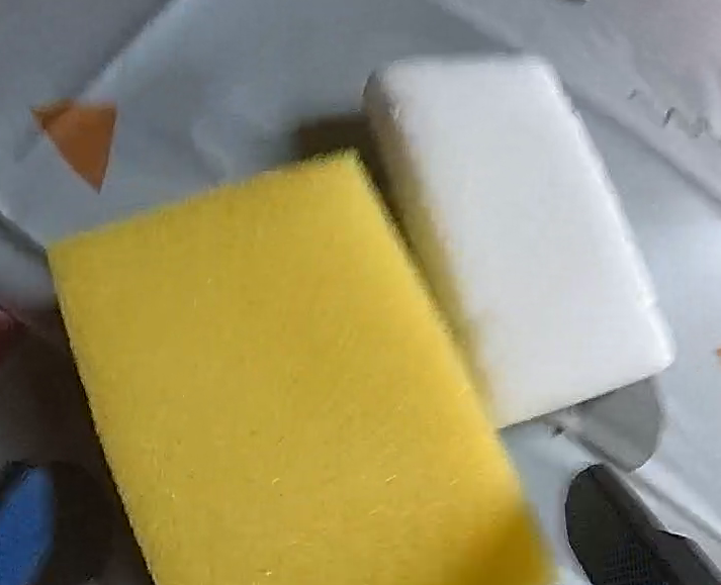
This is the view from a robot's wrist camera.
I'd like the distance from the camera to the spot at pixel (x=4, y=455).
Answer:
4.9 inches.
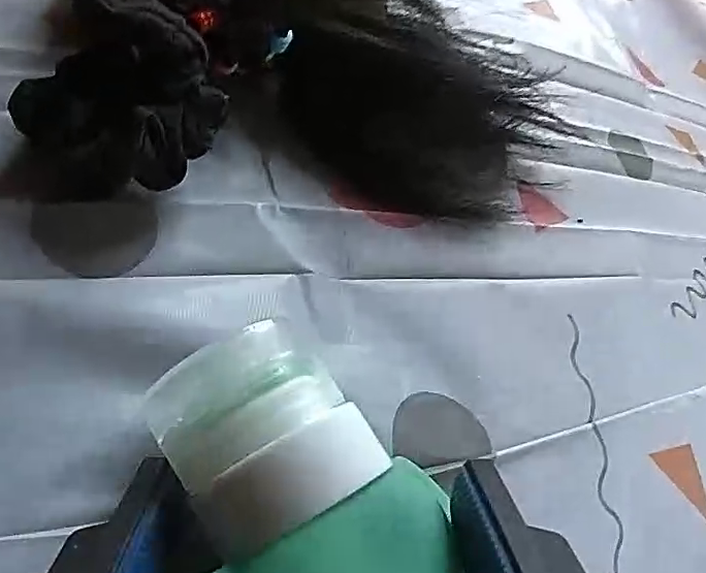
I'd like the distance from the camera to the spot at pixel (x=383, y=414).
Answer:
5.9 inches.
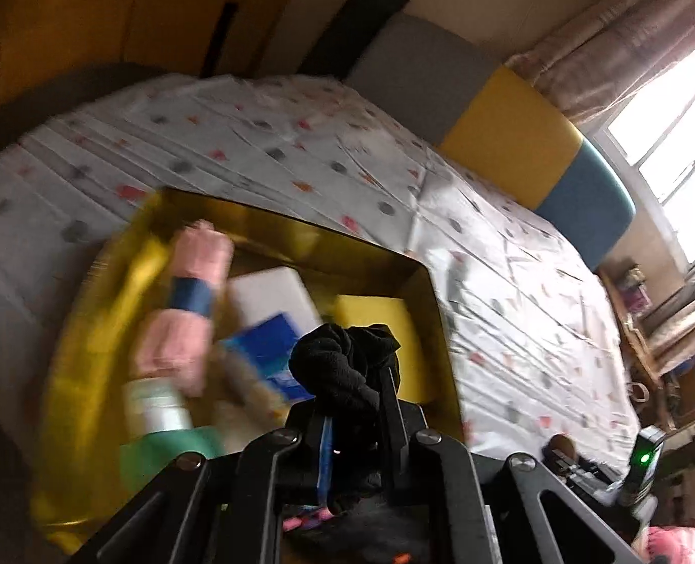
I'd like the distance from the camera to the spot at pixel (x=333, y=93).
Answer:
27.5 inches.
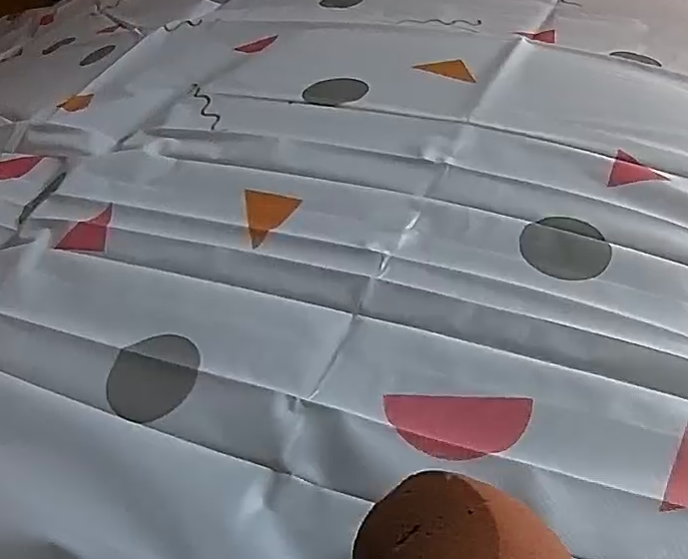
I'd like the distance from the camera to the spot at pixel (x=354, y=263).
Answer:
7.8 inches.
